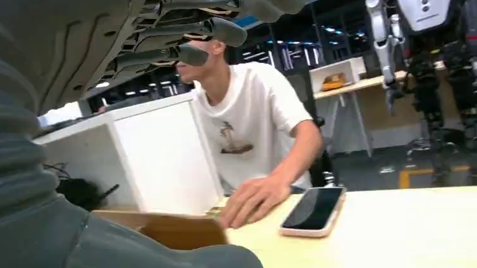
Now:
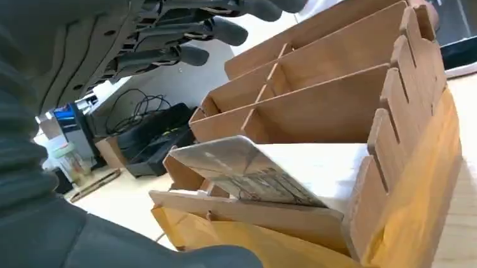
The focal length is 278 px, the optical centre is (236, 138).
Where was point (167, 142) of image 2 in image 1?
hidden
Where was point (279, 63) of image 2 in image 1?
hidden
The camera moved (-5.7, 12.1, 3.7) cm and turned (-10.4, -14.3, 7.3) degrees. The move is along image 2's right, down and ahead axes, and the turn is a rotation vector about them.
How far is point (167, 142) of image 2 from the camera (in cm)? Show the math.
Same point in image 1: hidden, so can't triangulate
Depth by eye ~ 64.3 cm
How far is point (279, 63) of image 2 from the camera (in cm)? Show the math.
Same point in image 1: hidden, so can't triangulate
Depth by eye ~ 22.9 cm
